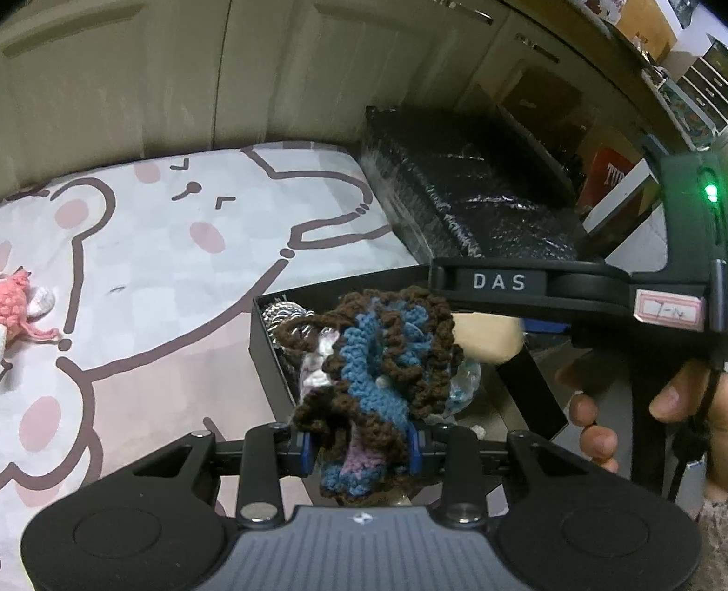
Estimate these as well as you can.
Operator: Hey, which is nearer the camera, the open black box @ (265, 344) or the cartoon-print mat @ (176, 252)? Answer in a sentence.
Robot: The open black box is in front.
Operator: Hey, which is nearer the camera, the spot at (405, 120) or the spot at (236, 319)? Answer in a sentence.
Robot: The spot at (236, 319) is in front.
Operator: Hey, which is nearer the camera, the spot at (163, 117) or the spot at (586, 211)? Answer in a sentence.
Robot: The spot at (163, 117) is in front.
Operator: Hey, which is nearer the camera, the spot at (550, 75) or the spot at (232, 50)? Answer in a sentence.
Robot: The spot at (232, 50) is in front.
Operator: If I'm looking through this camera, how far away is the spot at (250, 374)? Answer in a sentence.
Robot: It's about 9.5in away.
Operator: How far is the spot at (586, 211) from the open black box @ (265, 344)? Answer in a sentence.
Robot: The distance is about 18.2in.
